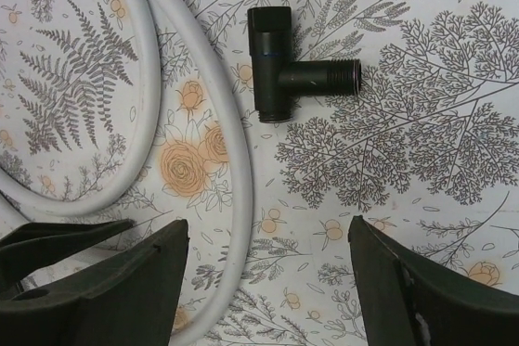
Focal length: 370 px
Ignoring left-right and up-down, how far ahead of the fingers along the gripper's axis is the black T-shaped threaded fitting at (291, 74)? Around 95 millimeters
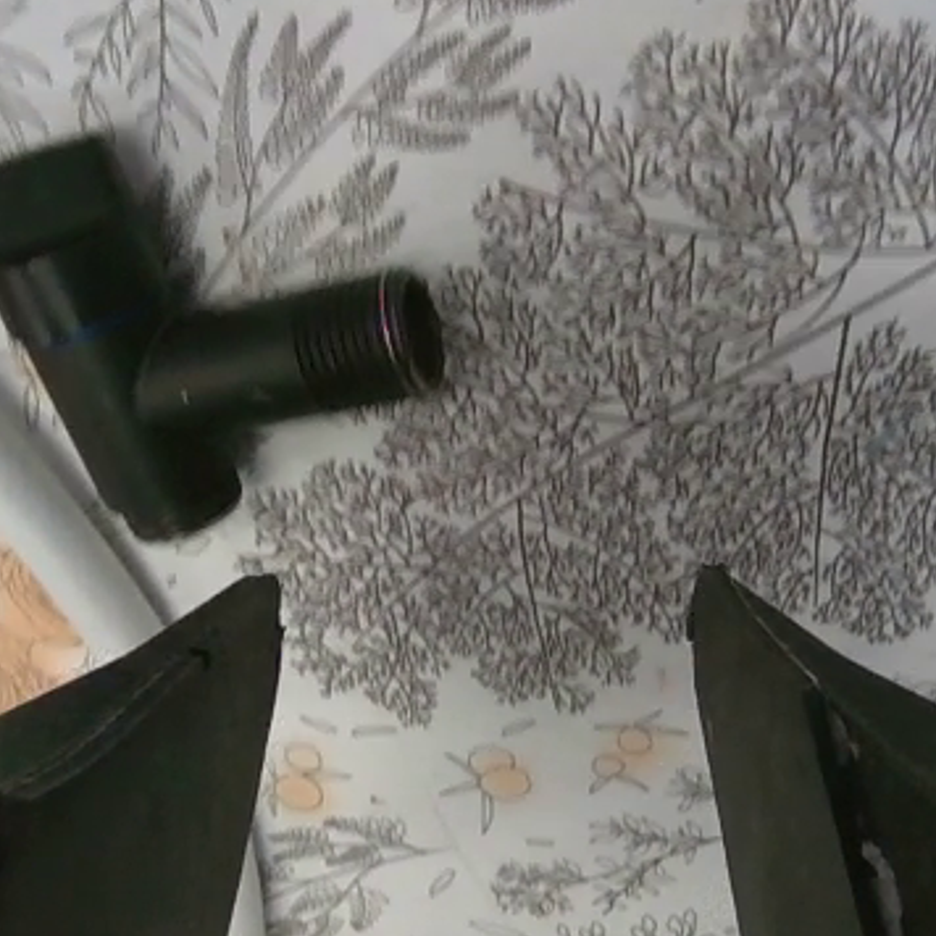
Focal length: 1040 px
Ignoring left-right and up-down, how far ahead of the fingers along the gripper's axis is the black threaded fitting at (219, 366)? Around 30 millimeters
